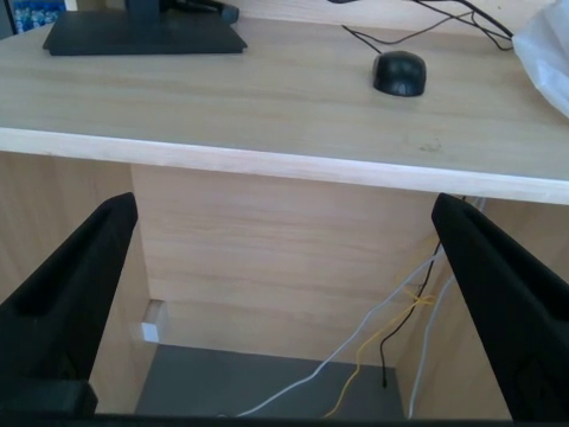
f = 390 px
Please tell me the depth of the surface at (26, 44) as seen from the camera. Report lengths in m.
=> 0.384
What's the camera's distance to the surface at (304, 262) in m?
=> 0.894
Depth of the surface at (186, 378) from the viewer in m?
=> 1.022
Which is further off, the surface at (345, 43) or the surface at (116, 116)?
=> surface at (345, 43)
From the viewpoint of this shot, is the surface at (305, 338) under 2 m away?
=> Yes
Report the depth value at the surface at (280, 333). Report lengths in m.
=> 1.049
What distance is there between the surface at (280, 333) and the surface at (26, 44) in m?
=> 0.874
